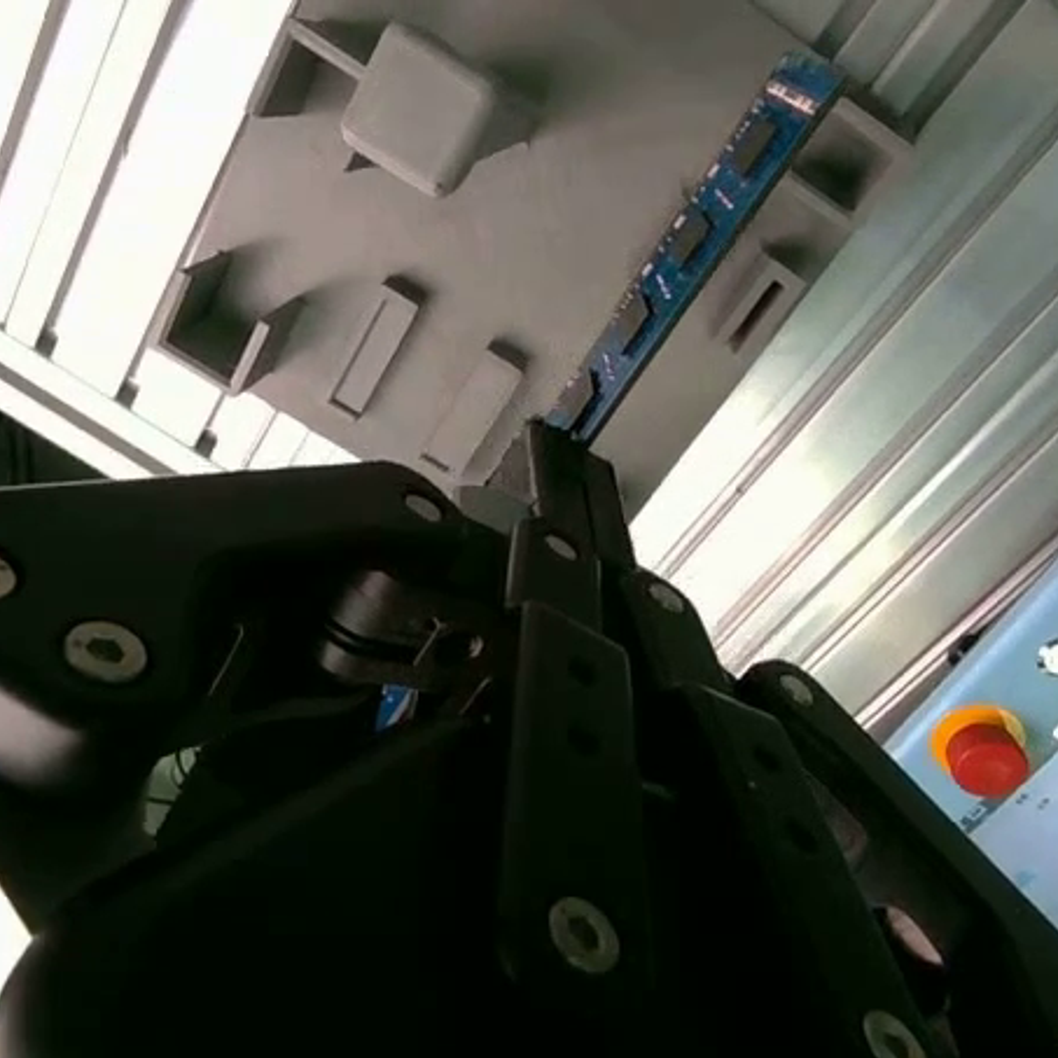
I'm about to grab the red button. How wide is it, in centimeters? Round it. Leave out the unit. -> 3
